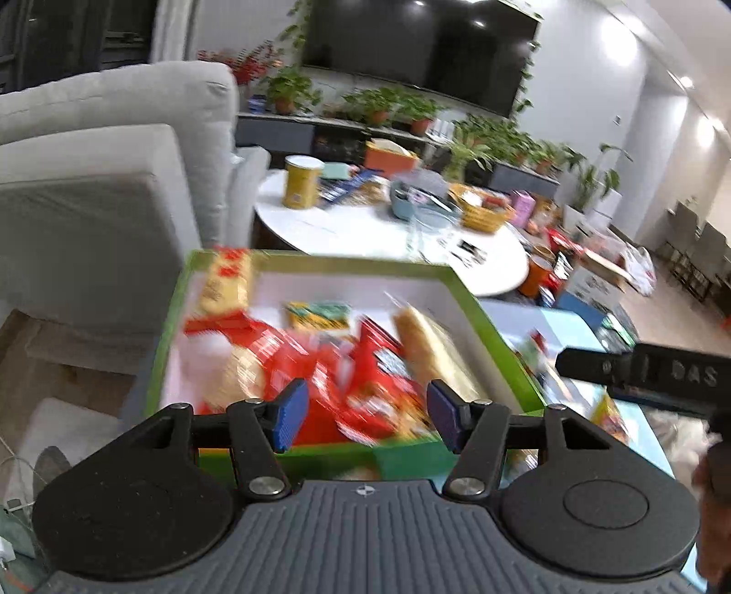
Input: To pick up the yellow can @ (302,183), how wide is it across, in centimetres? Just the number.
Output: 7.6
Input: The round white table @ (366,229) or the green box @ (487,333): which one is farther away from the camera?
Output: round white table
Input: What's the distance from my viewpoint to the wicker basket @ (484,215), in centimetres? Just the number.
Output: 87.0
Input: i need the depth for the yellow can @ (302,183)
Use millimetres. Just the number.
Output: 738
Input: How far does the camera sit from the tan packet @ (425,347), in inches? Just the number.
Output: 10.6
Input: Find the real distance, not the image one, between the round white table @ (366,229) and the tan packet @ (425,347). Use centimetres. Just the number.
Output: 54.1
